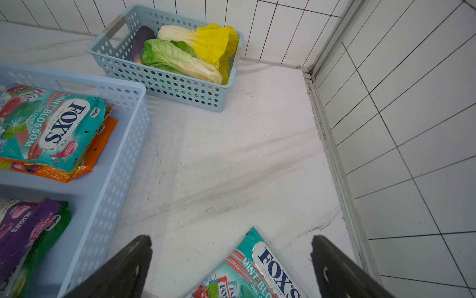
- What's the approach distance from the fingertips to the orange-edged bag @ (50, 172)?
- Close to 0.160 meters.
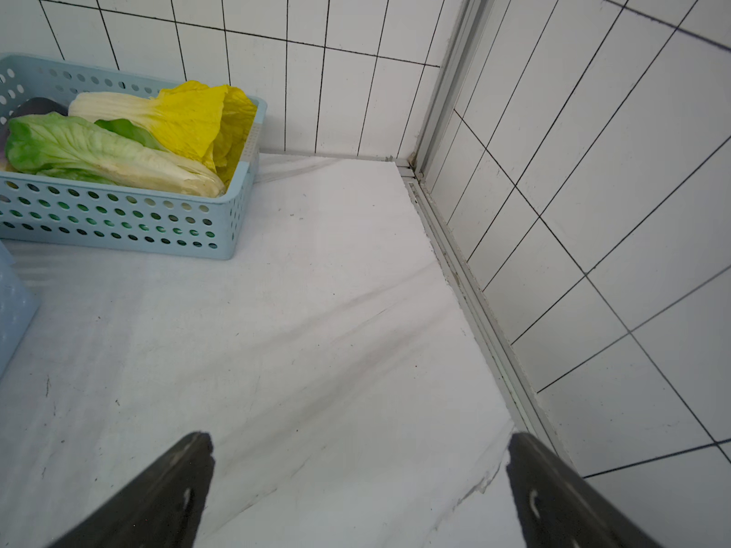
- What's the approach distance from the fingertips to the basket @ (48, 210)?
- Close to 0.204 meters.
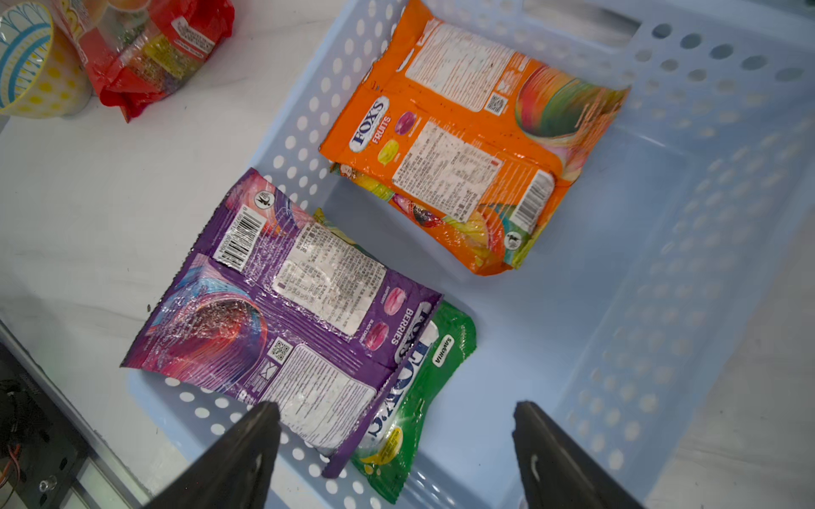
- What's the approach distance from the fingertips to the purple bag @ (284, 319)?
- Close to 0.082 meters.
